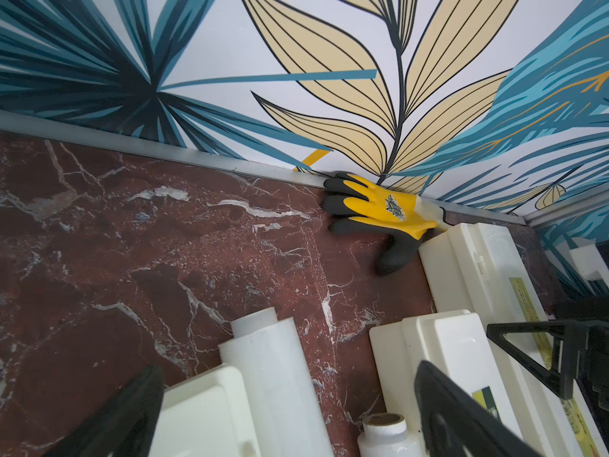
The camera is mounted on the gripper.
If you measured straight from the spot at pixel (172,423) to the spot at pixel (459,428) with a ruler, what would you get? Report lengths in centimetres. It's about 12.7 centimetres.
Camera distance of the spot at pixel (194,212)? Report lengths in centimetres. Close to 26.8 centimetres.
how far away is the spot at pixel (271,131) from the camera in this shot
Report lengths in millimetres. 315 millimetres or so.
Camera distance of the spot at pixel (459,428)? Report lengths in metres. 0.075 metres, roughly.
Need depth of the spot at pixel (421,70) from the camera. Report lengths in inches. About 11.0 inches from the camera.
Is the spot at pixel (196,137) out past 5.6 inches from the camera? yes
